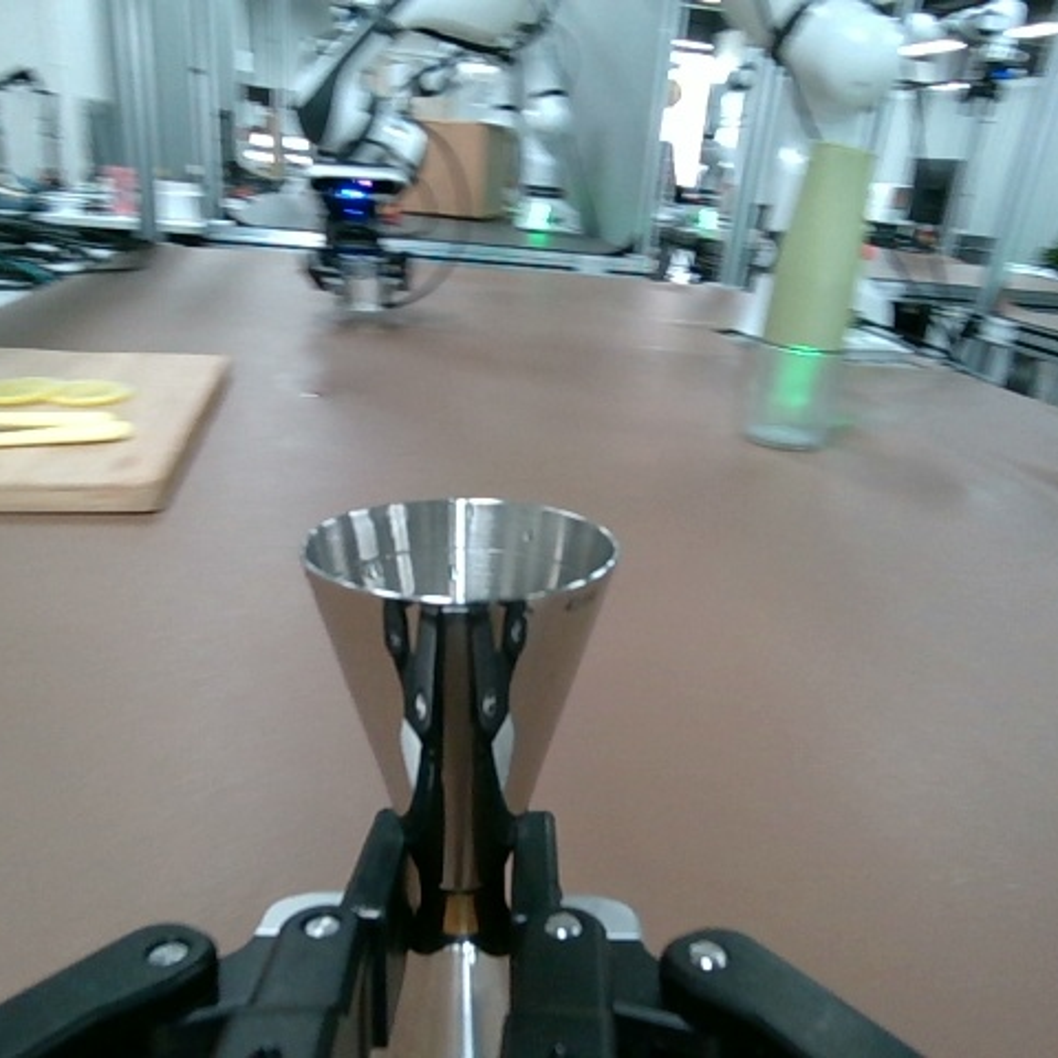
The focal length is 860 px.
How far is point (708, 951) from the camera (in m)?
0.11
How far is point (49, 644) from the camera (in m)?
0.35
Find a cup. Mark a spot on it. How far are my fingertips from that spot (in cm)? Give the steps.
Where the fingertips would meet: pixel (463, 861), depth ≈ 16.4 cm
Cup: pixel (790, 391), depth ≈ 70.1 cm
Forward = object depth - fingertip depth = 70.1 - 16.4 = 53.7 cm
Right of the fingertips ≈ 23.5 cm
Down from the fingertips ≈ -18.4 cm
Distance = √(forward² + right² + down²) = √(53.7² + 23.5² + (-18.4)²) = 61.4 cm
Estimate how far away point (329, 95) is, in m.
1.09
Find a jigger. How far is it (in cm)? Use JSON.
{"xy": [457, 605], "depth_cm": 11.7}
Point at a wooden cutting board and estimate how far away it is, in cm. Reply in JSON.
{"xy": [120, 474], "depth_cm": 47.8}
